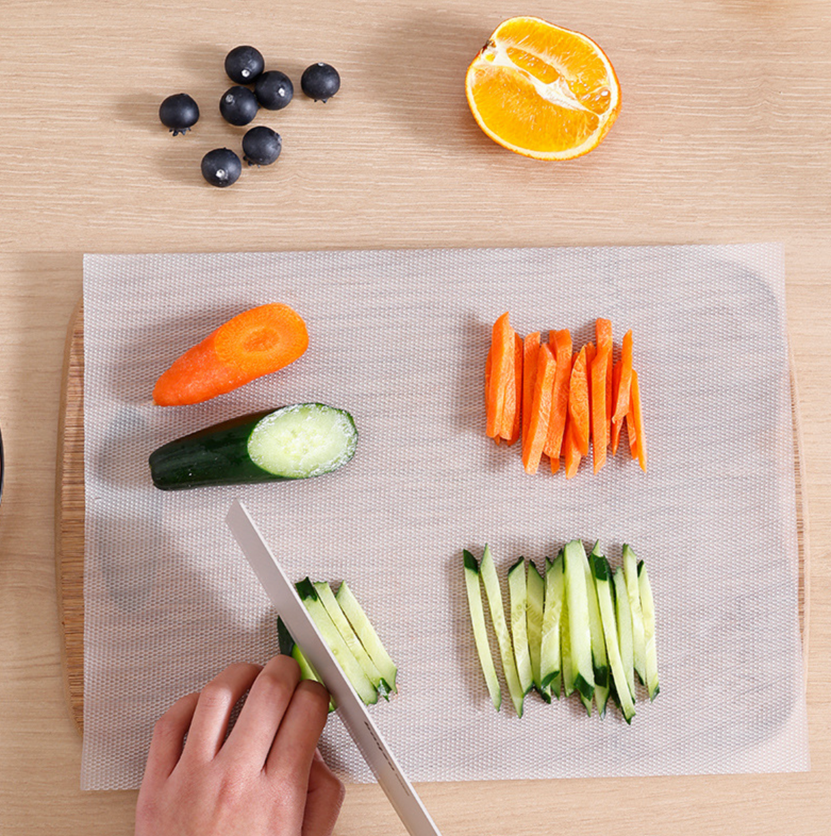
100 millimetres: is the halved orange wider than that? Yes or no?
no
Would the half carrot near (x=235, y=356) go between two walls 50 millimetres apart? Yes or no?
yes
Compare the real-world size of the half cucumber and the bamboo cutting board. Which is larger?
the bamboo cutting board
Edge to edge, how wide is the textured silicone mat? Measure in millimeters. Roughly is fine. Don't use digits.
three hundred thirty-six millimetres
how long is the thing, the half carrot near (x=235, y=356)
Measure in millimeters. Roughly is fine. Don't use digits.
seventy-eight millimetres
